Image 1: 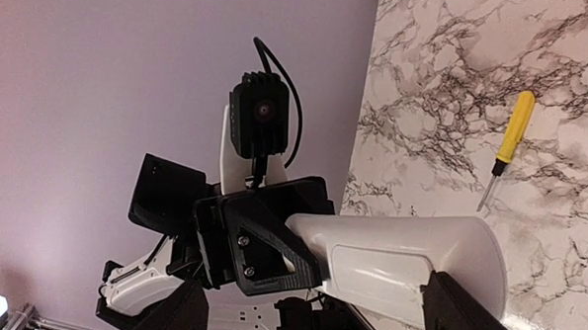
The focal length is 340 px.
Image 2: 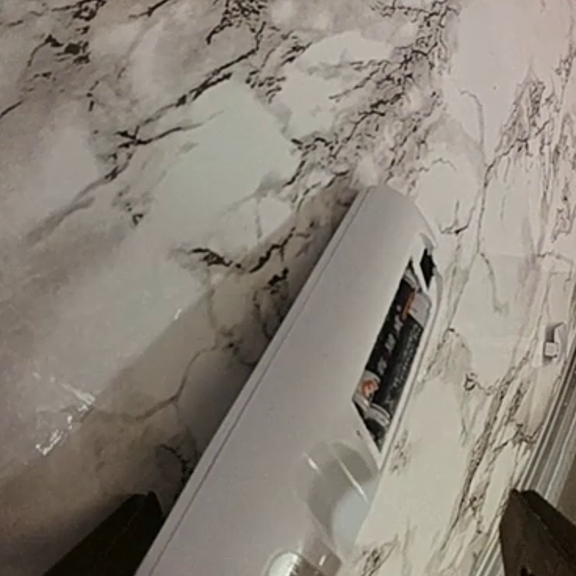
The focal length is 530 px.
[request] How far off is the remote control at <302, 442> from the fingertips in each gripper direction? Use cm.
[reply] 0.6cm to the left; 1.7cm up; 0.6cm forward
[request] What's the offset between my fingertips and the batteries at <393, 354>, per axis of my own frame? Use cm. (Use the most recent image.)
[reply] 1.4cm to the right; 1.6cm up; 3.6cm forward
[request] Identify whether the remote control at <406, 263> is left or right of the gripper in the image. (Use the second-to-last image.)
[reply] right
